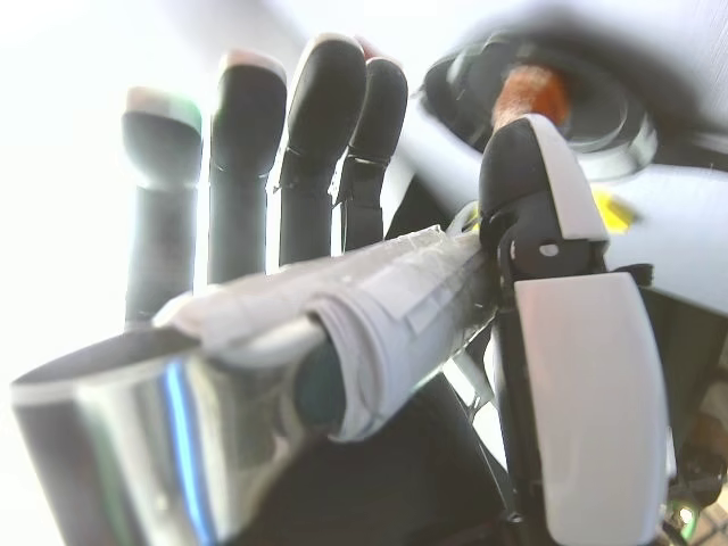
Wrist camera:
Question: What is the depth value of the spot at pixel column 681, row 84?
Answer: Close to 0.170 m.

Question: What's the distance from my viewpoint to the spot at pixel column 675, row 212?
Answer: About 0.298 m from the camera.

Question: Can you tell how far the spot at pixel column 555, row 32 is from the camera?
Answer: I'd say 0.176 m.

